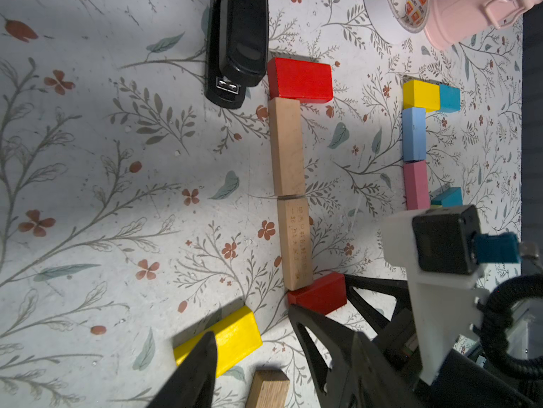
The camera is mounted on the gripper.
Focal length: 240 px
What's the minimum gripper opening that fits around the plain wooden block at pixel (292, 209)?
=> 2.7 centimetres
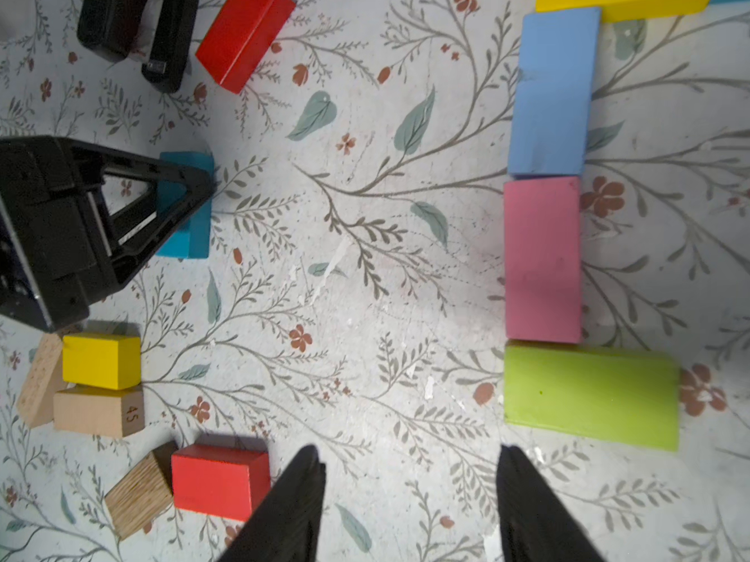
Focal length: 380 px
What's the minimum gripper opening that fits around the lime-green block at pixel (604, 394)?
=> 3.2 centimetres
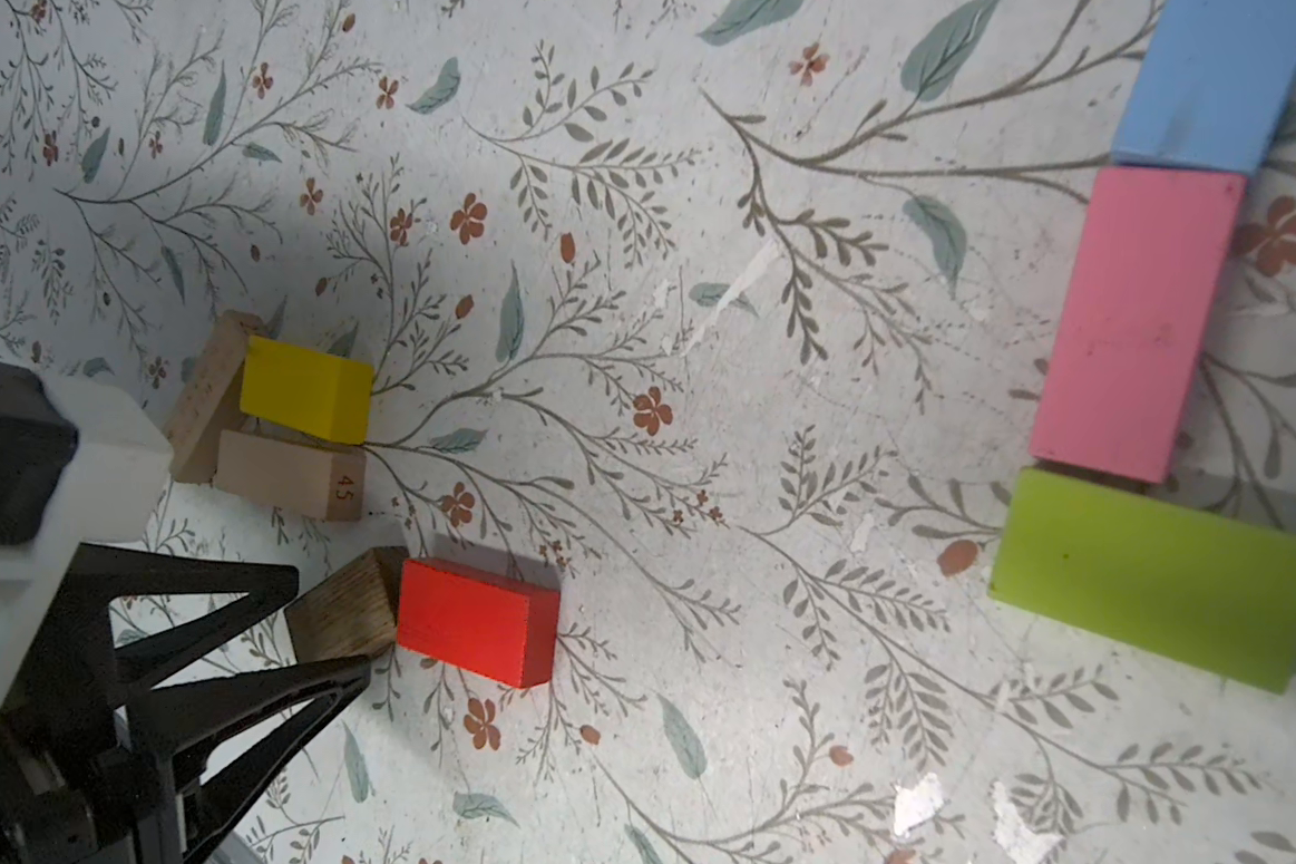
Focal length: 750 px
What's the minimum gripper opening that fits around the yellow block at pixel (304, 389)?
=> 2.9 centimetres
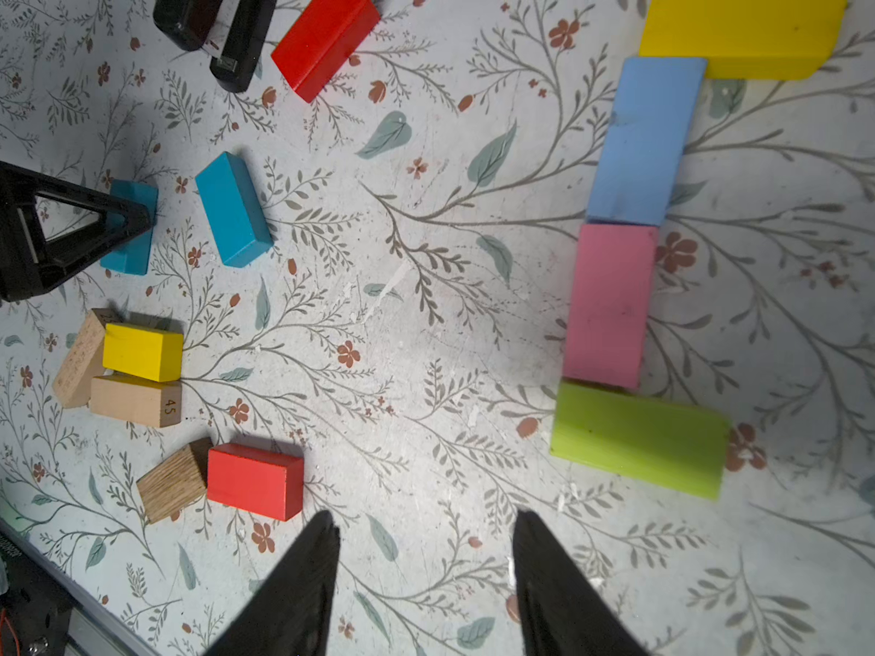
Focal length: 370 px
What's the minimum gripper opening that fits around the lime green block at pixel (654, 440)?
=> 3.0 centimetres
